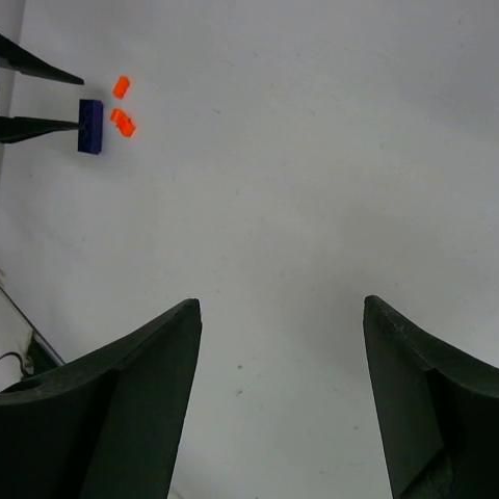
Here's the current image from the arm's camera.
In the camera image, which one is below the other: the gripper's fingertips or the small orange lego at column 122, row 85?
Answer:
the gripper's fingertips
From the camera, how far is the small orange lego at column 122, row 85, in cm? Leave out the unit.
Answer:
45.9
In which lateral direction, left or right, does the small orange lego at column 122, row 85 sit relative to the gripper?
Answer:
left
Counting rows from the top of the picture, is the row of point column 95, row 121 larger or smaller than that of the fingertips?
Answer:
smaller
